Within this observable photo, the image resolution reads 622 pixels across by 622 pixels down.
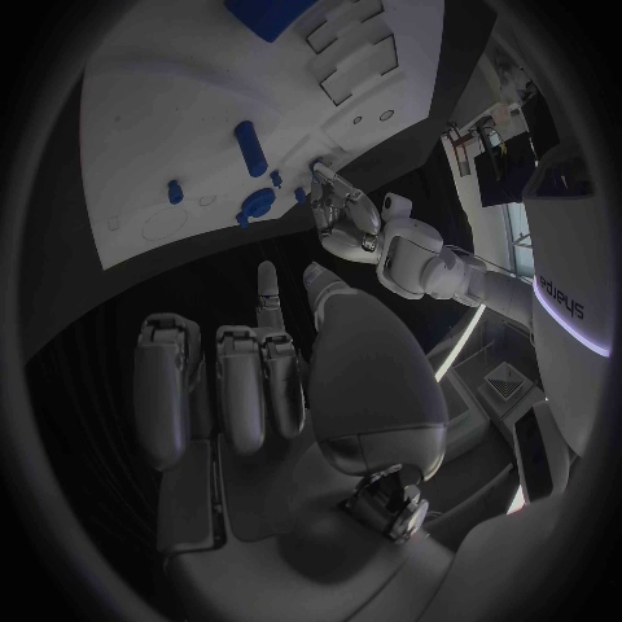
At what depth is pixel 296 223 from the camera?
607 millimetres

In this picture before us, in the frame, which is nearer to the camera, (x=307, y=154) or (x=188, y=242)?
(x=307, y=154)

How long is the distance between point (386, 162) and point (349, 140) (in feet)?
0.866

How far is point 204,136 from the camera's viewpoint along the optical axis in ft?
0.308

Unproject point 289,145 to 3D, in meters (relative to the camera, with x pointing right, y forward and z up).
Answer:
(-0.022, 0.182, 0.165)

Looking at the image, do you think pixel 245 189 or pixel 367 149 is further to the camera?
pixel 367 149

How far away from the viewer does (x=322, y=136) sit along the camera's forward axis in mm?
187

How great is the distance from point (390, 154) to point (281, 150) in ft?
1.071

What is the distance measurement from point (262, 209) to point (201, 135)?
191mm

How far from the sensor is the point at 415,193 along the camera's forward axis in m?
1.200

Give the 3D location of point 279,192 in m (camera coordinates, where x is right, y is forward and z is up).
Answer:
(-0.052, 0.296, 0.175)

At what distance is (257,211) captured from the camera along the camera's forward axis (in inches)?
10.96

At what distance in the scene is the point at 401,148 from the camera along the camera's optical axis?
32.2 centimetres

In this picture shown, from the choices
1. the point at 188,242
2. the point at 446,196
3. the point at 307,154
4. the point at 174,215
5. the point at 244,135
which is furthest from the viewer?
the point at 446,196

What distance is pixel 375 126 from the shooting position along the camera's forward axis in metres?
0.195

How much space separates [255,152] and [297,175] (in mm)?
178

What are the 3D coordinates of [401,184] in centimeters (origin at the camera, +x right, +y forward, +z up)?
(77.4, 117.7, 82.6)

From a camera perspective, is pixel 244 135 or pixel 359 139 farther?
pixel 359 139

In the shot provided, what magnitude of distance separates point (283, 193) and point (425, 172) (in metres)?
1.657

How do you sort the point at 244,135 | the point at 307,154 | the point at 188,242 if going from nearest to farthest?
the point at 244,135, the point at 307,154, the point at 188,242

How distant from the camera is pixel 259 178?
0.217 m

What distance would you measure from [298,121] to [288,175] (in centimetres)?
10.8

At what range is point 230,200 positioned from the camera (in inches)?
8.89
